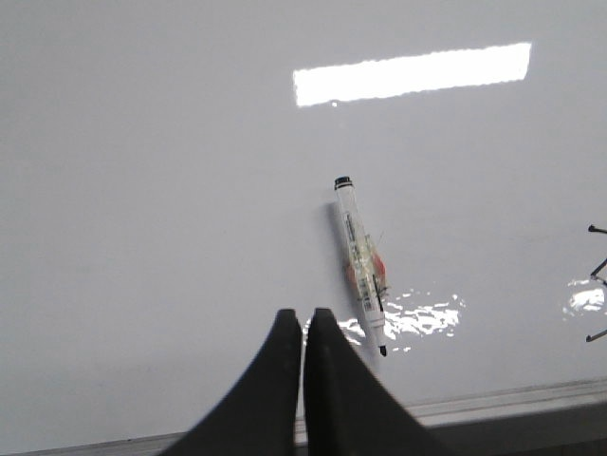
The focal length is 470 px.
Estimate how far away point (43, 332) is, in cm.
34.7
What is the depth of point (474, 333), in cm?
37.0
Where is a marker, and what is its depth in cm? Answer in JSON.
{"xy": [367, 271], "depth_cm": 35.3}
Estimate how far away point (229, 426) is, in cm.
6.7
